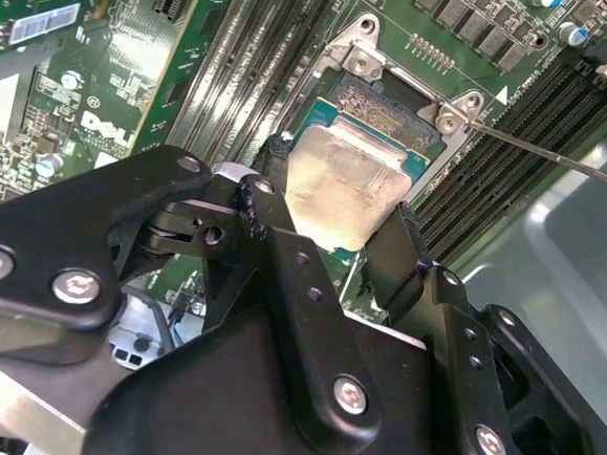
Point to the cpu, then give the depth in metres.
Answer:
(343, 190), 0.143 metres

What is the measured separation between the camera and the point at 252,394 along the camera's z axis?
0.062 metres

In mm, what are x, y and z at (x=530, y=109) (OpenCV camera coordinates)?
(97, -50, 173)

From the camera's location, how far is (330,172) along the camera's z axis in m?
0.139

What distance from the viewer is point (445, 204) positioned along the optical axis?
0.674ft

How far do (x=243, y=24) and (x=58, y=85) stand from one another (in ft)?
0.278

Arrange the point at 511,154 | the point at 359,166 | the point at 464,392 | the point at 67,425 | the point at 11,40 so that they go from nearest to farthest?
the point at 67,425
the point at 464,392
the point at 11,40
the point at 359,166
the point at 511,154

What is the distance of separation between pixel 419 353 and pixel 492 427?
0.021 metres

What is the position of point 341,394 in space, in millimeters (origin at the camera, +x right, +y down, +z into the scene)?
(6, 25, 62)

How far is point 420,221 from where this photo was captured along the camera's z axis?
0.693 ft

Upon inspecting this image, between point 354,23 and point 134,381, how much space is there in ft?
0.482

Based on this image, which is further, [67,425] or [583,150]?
[583,150]

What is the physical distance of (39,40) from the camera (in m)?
0.121

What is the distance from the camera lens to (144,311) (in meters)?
0.277

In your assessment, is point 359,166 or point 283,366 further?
point 359,166

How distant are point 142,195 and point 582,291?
17.0cm

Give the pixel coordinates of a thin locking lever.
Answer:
(542, 153)

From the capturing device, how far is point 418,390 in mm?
80

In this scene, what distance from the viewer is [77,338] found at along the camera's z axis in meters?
0.058
